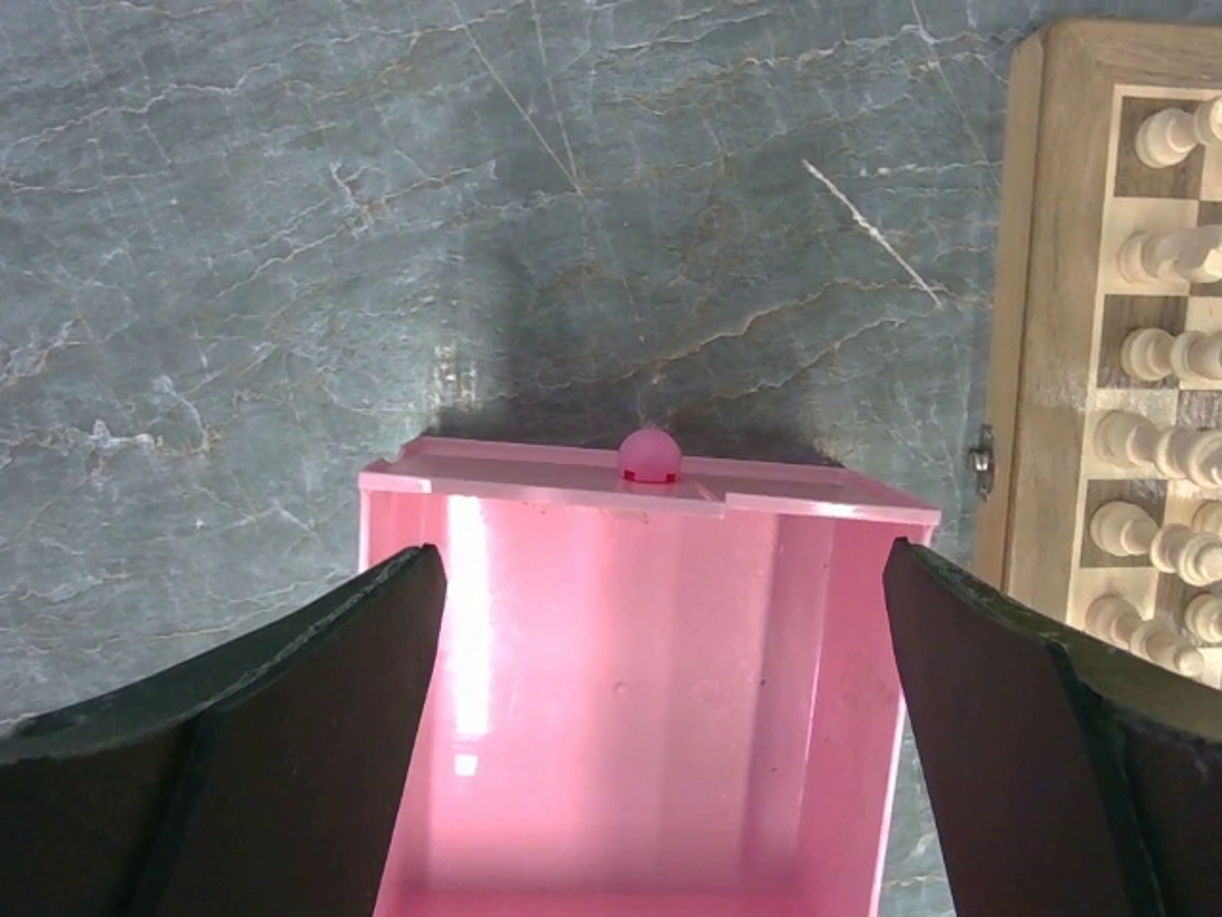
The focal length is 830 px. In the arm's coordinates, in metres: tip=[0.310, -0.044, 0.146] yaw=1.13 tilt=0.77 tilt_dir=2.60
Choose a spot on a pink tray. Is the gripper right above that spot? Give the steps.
Pink tray: pixel (652, 774)
Where the gripper would land: (640, 507)
Gap right in the image ≈ 0.010 m
Gap up in the image ≈ -0.109 m
Image right, in the arm's axes = (cos(yaw), sin(yaw)) = (cos(1.13), sin(1.13)) = (0.427, 0.904)
Image up, in the arm's axes = (-sin(yaw), cos(yaw)) = (-0.904, 0.427)
Move = gap right * image right + gap up * image up = 0.010 * (0.427, 0.904) + (-0.109) * (-0.904, 0.427) = (0.103, -0.038) m
Target = tip + move = (0.310, -0.044) + (0.103, -0.038) = (0.413, -0.082) m
Length of the move = sqrt(0.103^2 + (-0.038)^2) = 0.110 m
Lined up (within 0.02 m)? 0.110 >= 0.02, so no
